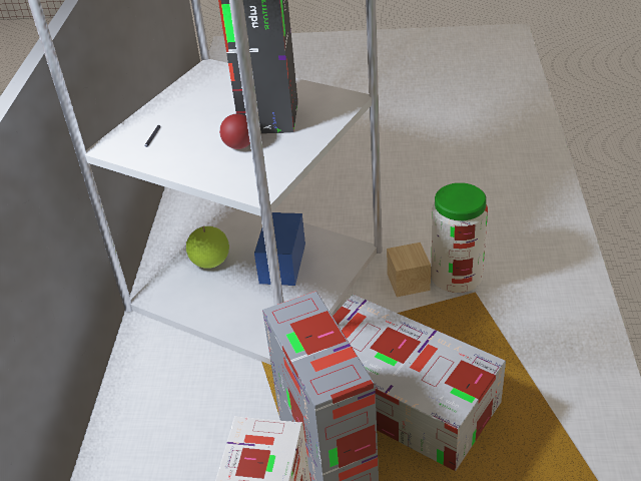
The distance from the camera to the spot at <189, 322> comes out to 115 centimeters.
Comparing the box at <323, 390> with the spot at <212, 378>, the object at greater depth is the spot at <212, 378>.
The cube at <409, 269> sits 115 centimeters from the camera.
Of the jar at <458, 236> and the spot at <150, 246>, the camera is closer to the jar at <458, 236>.
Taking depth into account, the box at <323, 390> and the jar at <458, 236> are 39 centimeters apart.
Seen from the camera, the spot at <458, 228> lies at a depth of 109 centimeters.
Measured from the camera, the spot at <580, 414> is 100 centimeters away.
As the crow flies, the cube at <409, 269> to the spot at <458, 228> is 10 centimeters.
